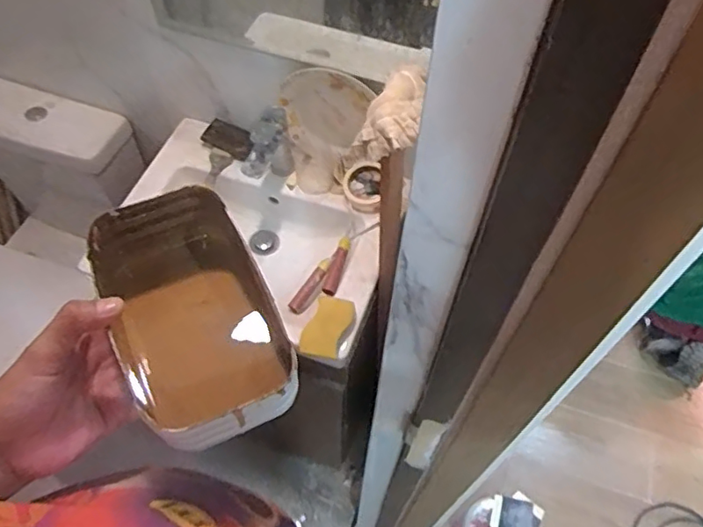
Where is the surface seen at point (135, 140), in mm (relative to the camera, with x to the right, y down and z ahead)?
(-535, -306, 1447)

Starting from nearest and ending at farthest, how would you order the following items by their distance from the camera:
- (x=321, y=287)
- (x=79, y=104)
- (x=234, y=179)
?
(x=321, y=287)
(x=234, y=179)
(x=79, y=104)

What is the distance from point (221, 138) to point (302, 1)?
152.7 centimetres

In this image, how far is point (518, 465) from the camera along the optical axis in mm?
1676

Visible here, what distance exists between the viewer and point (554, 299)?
15.34 inches

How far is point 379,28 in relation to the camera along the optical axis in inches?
37.29

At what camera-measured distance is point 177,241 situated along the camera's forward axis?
49.7 centimetres

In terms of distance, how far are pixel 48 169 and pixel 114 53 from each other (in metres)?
0.56

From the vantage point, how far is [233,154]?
1245 millimetres

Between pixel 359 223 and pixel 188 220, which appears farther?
pixel 359 223

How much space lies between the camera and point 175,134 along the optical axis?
4.342 feet

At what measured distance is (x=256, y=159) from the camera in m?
1.10

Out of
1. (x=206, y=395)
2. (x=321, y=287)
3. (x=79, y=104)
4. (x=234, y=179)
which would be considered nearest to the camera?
(x=206, y=395)

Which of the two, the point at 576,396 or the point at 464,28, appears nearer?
the point at 464,28

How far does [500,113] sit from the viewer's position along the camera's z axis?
315mm

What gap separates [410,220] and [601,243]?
138mm

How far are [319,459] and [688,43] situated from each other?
63.02 inches

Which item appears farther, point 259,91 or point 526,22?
point 259,91

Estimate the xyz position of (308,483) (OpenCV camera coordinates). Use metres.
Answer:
(-0.125, 0.646, 1.711)

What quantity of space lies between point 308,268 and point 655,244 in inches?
34.26

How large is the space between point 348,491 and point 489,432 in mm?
1173

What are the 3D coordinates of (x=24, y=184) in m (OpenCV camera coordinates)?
(-0.943, -0.229, 1.681)

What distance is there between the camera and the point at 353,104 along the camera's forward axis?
1098mm
